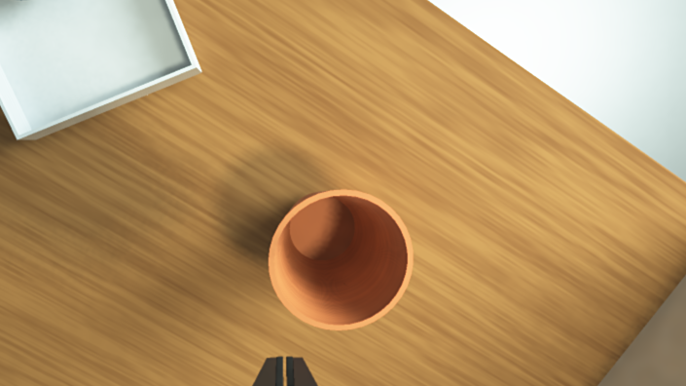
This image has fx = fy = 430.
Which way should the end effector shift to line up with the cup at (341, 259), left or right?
I'm going with right.
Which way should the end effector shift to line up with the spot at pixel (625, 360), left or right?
I'm going with right.
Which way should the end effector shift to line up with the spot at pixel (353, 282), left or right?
I'm going with right.
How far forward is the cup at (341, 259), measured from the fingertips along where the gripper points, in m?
About 0.159 m, forward only.
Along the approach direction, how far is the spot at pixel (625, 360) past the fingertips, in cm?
Around 17.2 cm forward.
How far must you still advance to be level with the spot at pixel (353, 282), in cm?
12.2 cm ahead.
